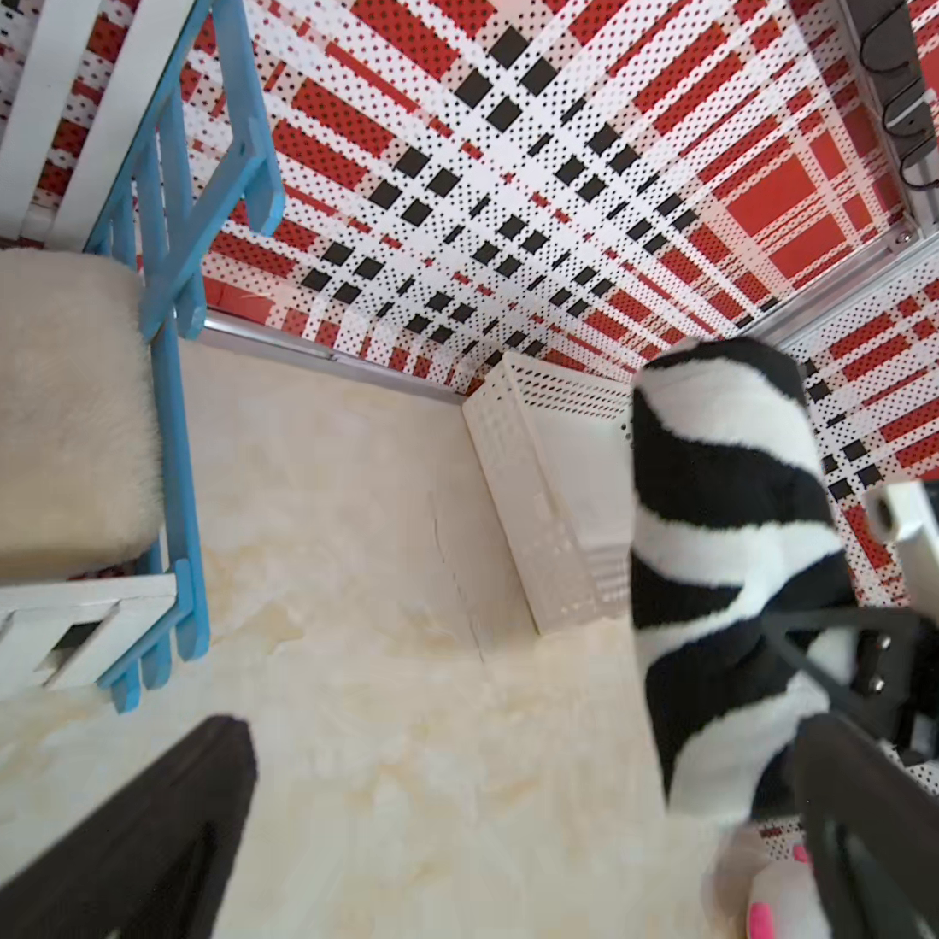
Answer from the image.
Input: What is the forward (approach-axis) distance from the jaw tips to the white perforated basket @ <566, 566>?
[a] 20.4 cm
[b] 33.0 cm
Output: [b] 33.0 cm
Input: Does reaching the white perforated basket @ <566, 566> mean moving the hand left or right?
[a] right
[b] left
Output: [a] right
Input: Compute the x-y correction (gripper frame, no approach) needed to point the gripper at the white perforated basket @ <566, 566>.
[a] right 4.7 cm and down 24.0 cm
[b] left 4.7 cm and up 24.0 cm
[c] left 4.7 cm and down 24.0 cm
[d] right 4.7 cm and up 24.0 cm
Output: [a] right 4.7 cm and down 24.0 cm
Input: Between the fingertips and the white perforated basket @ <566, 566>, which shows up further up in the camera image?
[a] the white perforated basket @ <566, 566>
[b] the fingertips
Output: [a] the white perforated basket @ <566, 566>
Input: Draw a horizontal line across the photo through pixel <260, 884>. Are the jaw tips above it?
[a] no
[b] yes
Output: [b] yes
